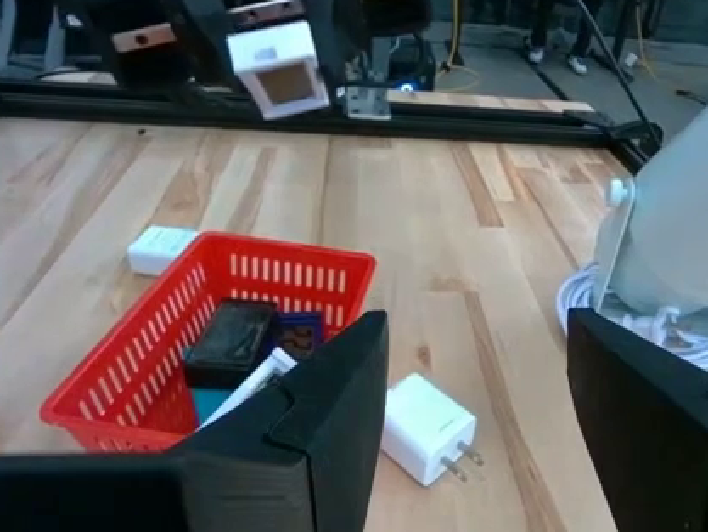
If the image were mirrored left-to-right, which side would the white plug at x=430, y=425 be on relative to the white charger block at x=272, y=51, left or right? left
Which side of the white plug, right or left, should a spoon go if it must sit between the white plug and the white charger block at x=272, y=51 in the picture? left
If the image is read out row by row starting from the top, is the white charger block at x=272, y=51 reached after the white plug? no
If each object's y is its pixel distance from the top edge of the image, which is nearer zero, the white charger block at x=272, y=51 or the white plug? the white charger block
